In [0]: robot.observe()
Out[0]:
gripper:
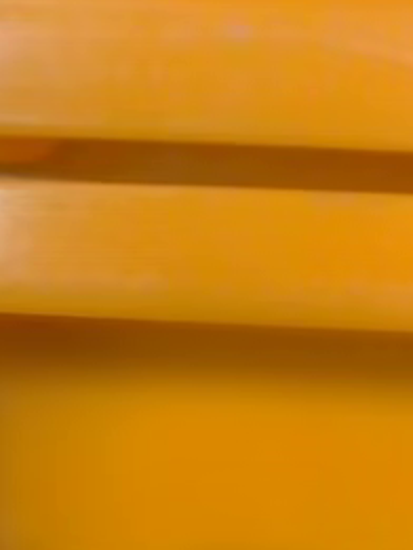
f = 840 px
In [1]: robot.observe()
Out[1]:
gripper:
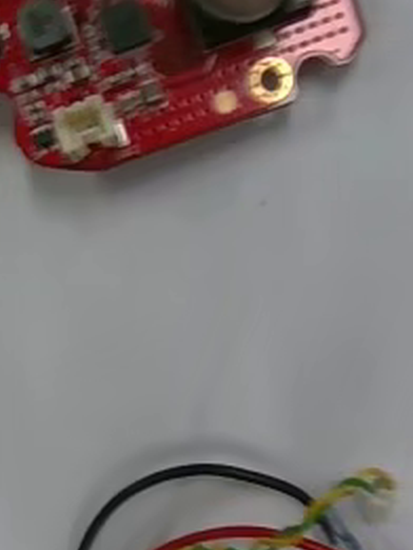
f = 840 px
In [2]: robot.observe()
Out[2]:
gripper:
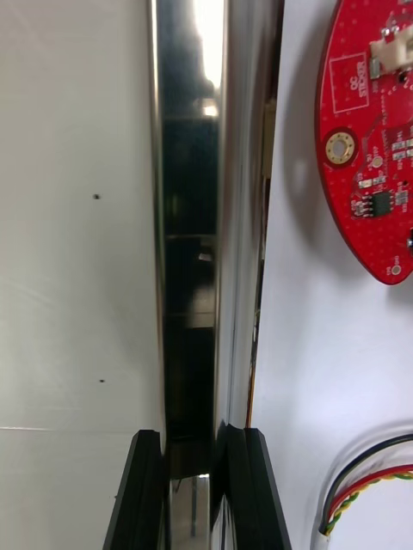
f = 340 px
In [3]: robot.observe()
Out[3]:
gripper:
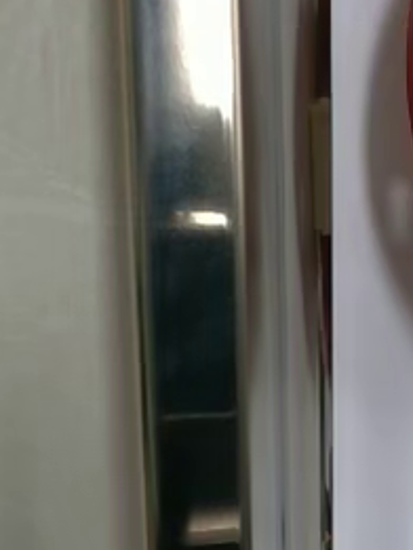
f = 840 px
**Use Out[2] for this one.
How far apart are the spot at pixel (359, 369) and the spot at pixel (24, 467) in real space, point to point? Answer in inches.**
about 5.4in

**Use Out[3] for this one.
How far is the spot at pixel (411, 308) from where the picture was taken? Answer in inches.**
about 4.7in

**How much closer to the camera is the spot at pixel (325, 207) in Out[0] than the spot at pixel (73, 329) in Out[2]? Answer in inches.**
0.8in

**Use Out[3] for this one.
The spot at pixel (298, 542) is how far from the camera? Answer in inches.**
about 4.7in

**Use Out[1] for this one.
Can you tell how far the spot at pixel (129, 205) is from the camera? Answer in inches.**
about 5.2in

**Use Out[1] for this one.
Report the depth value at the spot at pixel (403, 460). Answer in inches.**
about 5.0in

